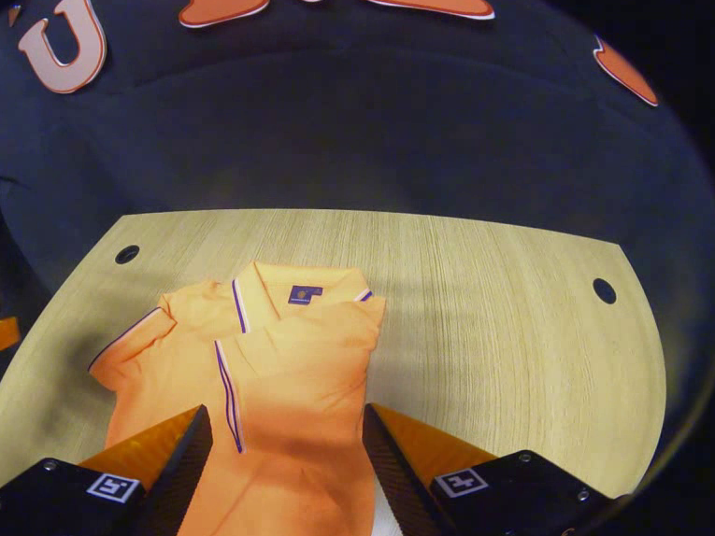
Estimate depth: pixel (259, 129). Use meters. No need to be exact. Approximately 0.36 meters.
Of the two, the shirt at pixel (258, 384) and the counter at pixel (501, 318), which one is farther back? The counter.
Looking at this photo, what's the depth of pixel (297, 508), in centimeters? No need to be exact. Approximately 17 centimeters.
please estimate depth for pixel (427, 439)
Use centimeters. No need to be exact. Approximately 11 centimeters.
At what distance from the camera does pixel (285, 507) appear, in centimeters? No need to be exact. Approximately 17 centimeters.
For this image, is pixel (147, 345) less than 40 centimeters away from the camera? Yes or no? Yes.
